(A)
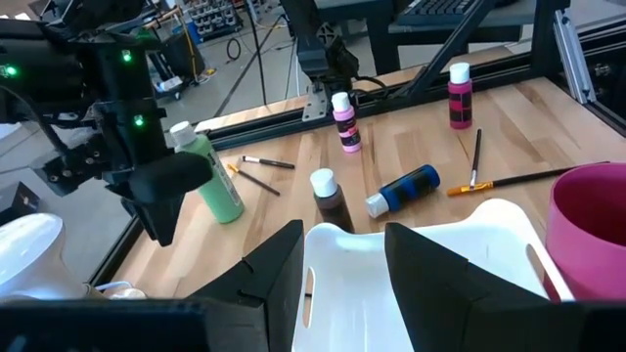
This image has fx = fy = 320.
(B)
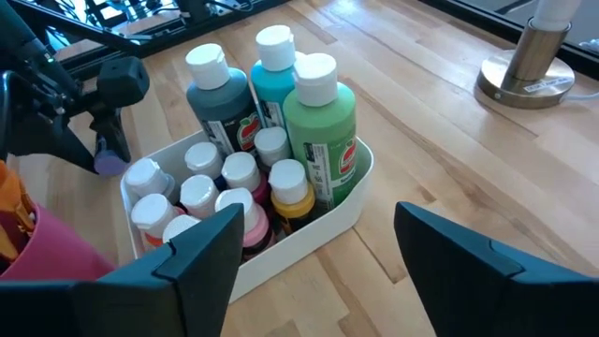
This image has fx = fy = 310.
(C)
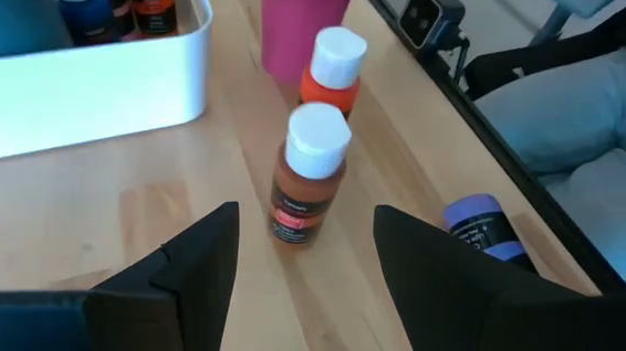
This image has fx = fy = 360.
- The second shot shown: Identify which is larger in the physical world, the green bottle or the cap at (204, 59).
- the green bottle
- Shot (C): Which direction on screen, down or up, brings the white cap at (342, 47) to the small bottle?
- down
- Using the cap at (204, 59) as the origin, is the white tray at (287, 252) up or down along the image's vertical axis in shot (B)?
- down
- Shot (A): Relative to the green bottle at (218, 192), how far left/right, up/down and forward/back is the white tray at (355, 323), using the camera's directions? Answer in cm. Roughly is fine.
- right by 18 cm; down by 12 cm; back by 15 cm
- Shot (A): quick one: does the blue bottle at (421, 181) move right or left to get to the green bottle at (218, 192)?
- left
